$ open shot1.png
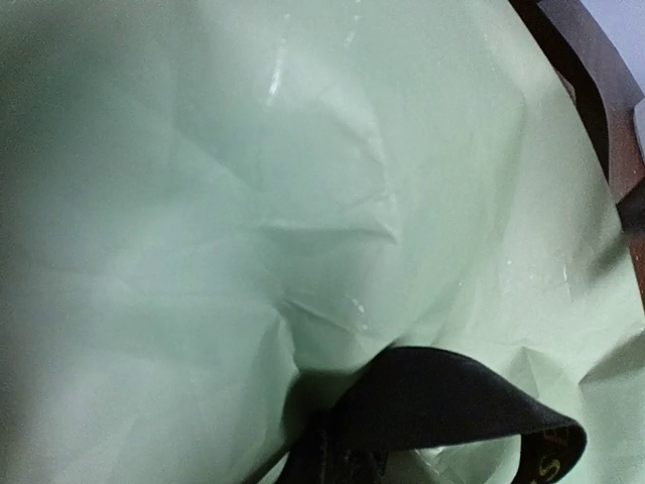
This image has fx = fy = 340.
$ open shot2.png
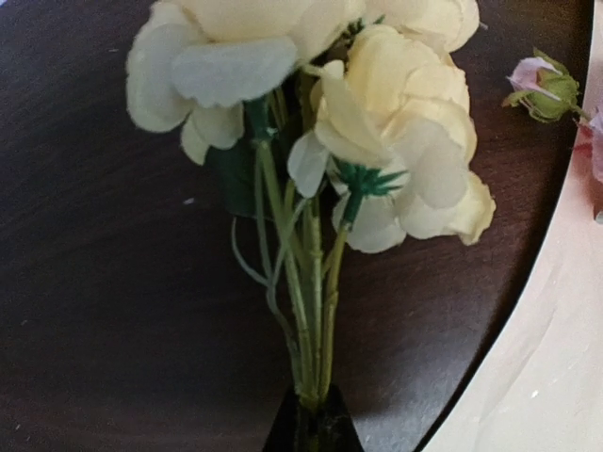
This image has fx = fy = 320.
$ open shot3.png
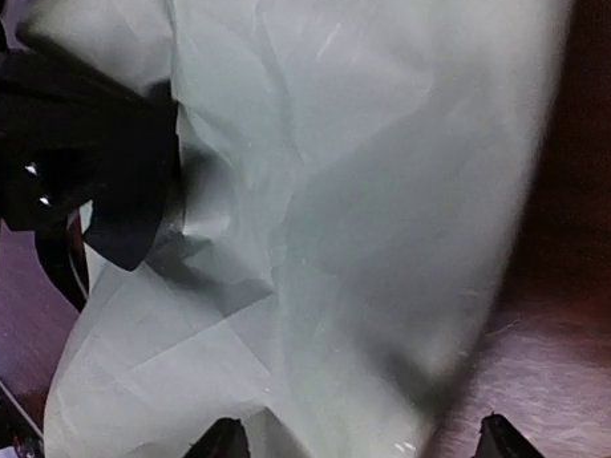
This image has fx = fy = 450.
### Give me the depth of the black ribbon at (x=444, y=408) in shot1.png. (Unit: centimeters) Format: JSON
{"value_cm": 7.1}

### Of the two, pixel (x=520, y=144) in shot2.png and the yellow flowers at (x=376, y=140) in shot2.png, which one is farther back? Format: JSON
{"value": "pixel (x=520, y=144) in shot2.png"}

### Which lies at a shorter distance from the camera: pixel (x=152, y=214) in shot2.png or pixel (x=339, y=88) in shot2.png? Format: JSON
{"value": "pixel (x=339, y=88) in shot2.png"}

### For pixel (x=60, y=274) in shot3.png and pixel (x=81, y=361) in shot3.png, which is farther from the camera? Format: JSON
{"value": "pixel (x=60, y=274) in shot3.png"}

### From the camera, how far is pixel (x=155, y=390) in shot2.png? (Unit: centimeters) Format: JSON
{"value_cm": 12.1}

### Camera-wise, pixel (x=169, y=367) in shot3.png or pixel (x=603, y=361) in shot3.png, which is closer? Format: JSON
{"value": "pixel (x=603, y=361) in shot3.png"}

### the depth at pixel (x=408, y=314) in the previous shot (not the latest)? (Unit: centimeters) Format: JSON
{"value_cm": 11.6}

